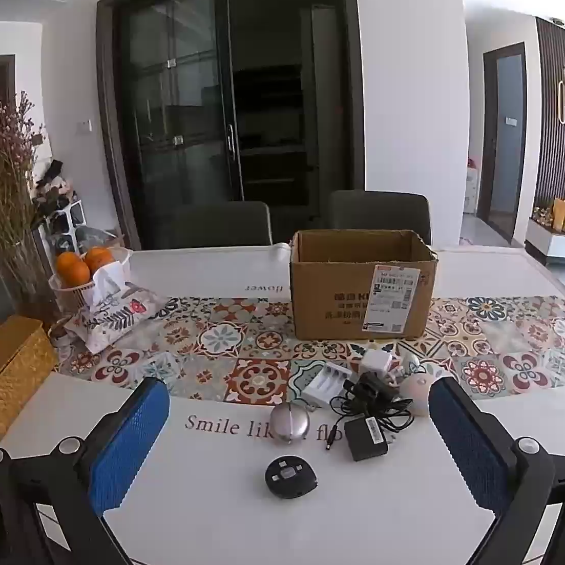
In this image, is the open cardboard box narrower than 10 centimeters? No
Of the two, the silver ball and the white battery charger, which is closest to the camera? The silver ball
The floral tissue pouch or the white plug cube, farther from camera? The floral tissue pouch
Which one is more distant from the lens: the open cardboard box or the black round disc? The open cardboard box
